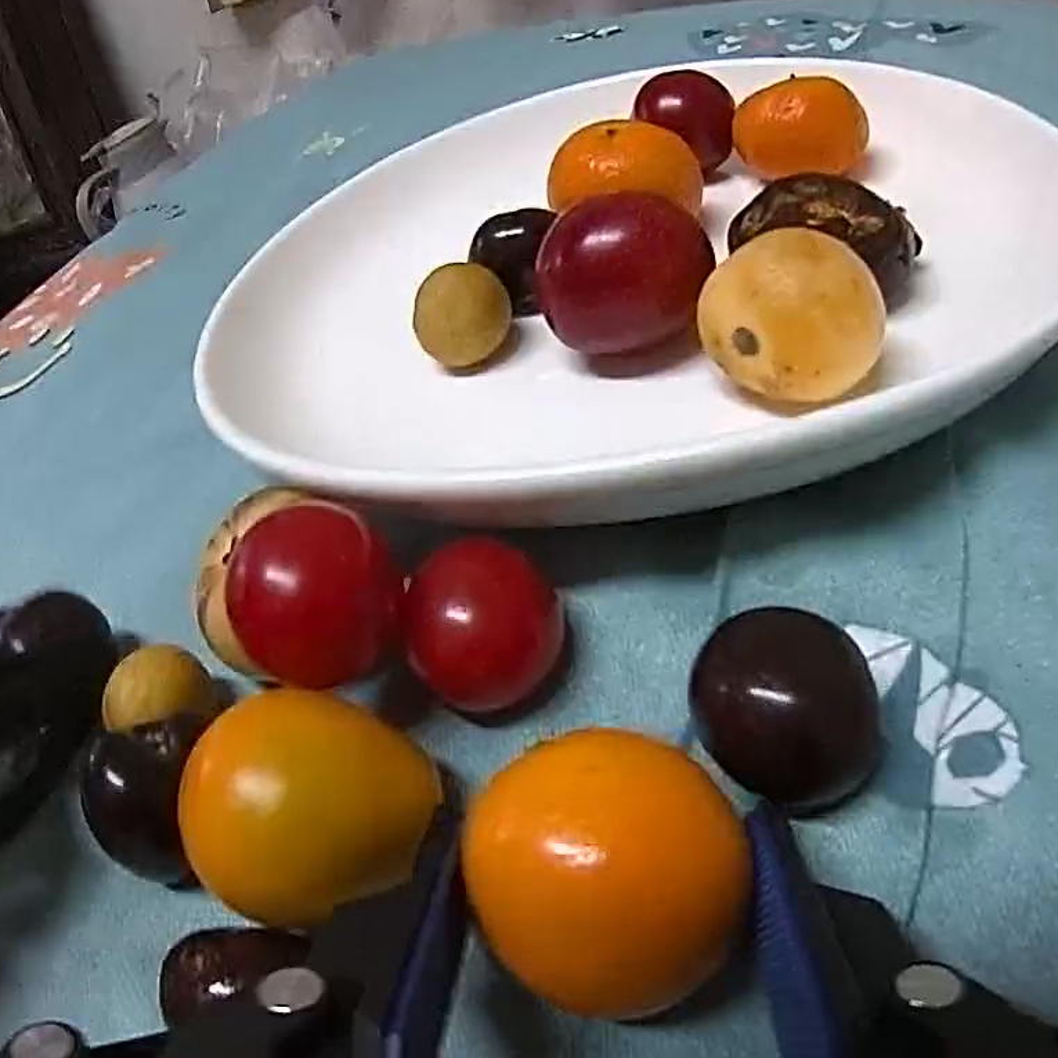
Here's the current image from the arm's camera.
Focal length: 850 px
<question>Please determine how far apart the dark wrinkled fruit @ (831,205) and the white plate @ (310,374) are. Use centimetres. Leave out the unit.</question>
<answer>14.9</answer>
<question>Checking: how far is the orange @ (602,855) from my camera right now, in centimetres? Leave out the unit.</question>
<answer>9.7</answer>
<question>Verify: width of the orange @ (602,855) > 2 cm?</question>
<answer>Yes</answer>
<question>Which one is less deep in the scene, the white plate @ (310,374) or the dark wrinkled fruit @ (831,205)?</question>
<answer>dark wrinkled fruit</answer>
